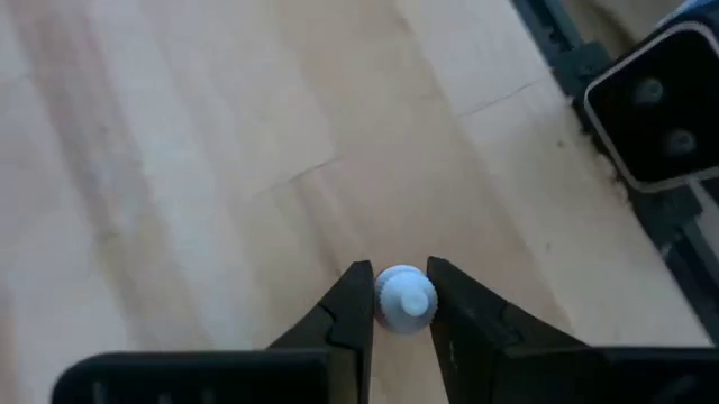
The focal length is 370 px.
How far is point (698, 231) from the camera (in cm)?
13.8
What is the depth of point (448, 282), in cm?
8.7
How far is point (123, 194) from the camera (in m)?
0.131
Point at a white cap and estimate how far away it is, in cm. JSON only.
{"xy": [401, 297], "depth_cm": 8.8}
